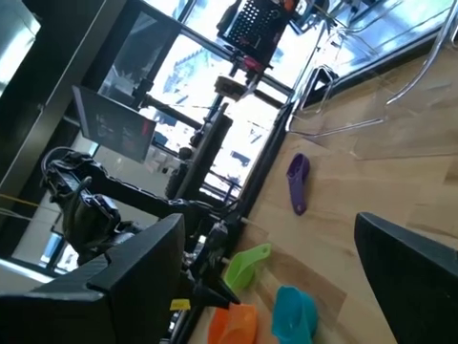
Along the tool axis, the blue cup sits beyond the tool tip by 16.7 centimeters.
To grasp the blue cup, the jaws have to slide right.
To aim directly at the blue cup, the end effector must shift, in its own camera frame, down.
